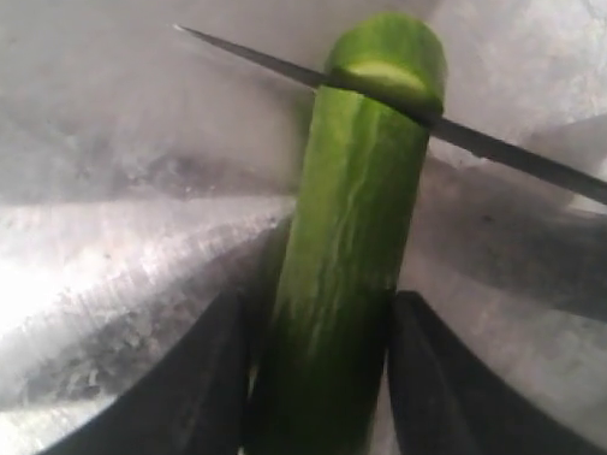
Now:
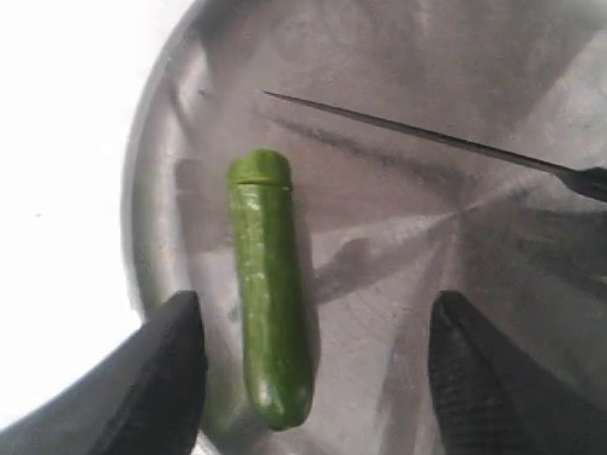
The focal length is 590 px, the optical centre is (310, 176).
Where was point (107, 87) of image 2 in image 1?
out of view
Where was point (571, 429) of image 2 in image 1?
on the gripper
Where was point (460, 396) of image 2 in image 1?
on the gripper
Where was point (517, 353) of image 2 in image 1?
on the gripper
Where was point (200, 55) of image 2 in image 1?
out of view
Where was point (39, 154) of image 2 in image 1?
out of view
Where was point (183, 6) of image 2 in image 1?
out of view
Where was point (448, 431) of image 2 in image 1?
on the gripper
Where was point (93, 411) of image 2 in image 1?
on the gripper
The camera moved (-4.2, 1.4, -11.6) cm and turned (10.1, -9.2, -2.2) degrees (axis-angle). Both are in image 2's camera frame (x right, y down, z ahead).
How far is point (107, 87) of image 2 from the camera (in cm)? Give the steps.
Same point in image 1: out of view, so can't triangulate
Estimated depth ≈ 24.8 cm
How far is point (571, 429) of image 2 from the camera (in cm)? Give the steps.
Same point in image 1: it moves with the camera, so can't triangulate
Estimated depth ≈ 7.2 cm
